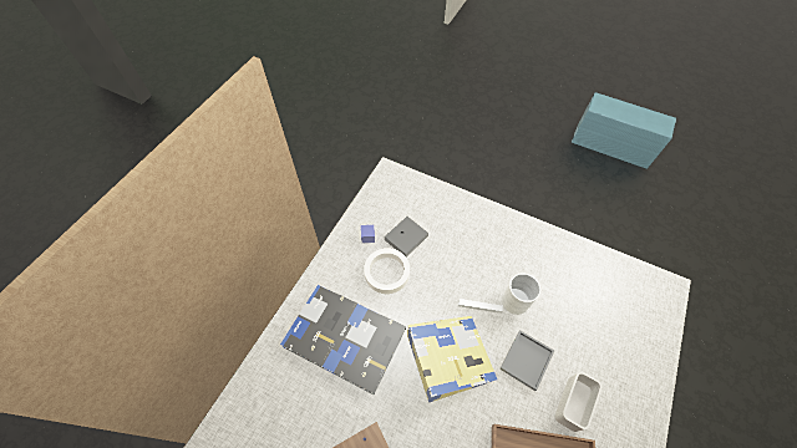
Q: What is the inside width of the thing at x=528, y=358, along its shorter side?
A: 2.7 inches
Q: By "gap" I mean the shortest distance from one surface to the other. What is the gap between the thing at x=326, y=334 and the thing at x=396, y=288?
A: 1.8 inches
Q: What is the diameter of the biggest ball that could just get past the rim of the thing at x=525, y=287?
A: 2.2 inches
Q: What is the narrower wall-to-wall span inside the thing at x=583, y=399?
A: 1.6 inches
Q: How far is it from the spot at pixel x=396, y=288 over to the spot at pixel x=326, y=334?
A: 6.7 inches
